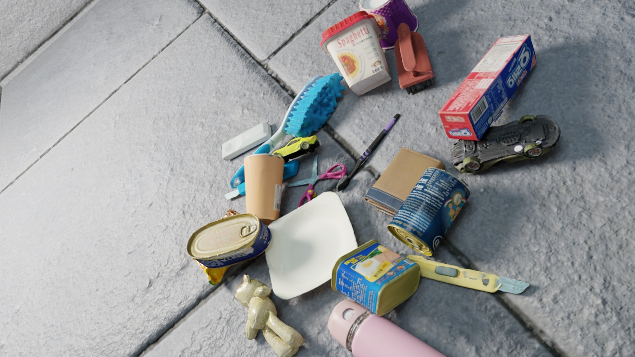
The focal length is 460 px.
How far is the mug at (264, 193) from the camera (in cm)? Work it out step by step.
Endpoints: (266, 154), (266, 225)
Real span ≈ 13.4 cm
Apparent span = 225 - 154 = 71 px
Distance = focal length · real span / apparent span = 460 · 13.4 / 71 = 86.8 cm
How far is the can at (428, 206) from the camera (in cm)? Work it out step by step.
Endpoints: (452, 174), (407, 245)
Real span ≈ 12.3 cm
Apparent span = √((452 - 407)² + (245 - 174)²) = 84 px
Distance = focal length · real span / apparent span = 460 · 12.3 / 84 = 67.4 cm
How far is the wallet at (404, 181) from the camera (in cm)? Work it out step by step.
Endpoints: (425, 154), (381, 212)
Real span ≈ 11.8 cm
Apparent span = √((425 - 381)² + (212 - 154)²) = 73 px
Distance = focal length · real span / apparent span = 460 · 11.8 / 73 = 74.4 cm
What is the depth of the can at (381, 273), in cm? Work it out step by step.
Endpoints: (341, 256), (408, 297)
Real span ≈ 11.1 cm
Apparent span = √((408 - 341)² + (297 - 256)²) = 79 px
Distance = focal length · real span / apparent span = 460 · 11.1 / 79 = 64.6 cm
